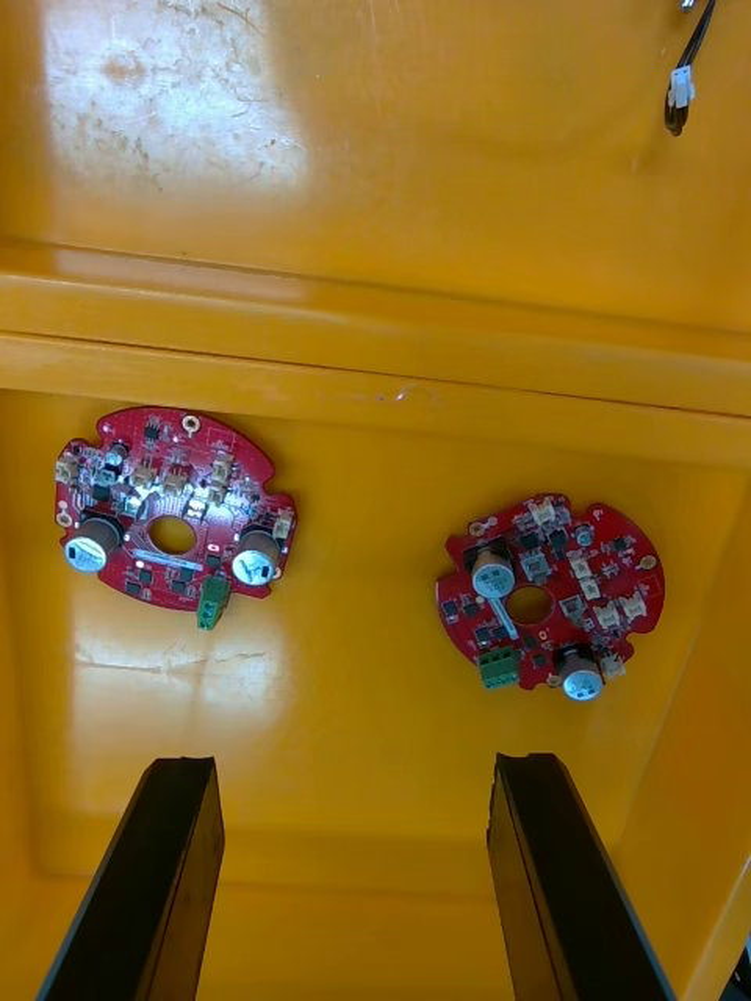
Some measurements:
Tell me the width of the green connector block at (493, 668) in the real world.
around 17 millimetres

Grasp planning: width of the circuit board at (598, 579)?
around 92 millimetres

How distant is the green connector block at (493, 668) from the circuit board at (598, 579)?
around 58 millimetres

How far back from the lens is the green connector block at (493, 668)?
around 262 millimetres

